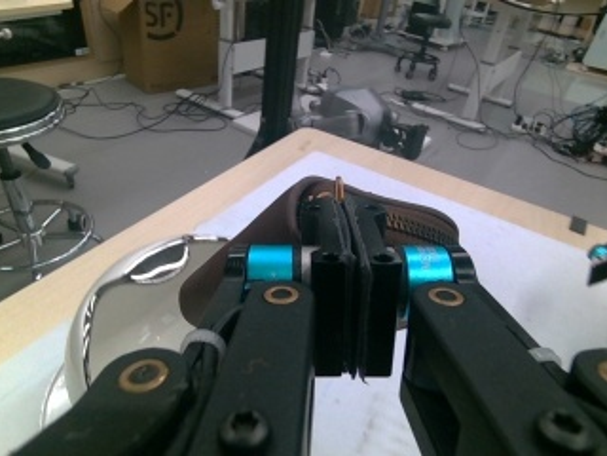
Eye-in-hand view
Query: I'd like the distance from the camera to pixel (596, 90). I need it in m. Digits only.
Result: 3.67
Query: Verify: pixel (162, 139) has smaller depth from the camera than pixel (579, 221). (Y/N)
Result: N
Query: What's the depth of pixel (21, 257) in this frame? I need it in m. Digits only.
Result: 1.21
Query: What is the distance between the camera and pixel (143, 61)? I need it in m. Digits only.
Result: 2.26
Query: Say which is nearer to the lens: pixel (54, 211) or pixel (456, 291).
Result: pixel (456, 291)
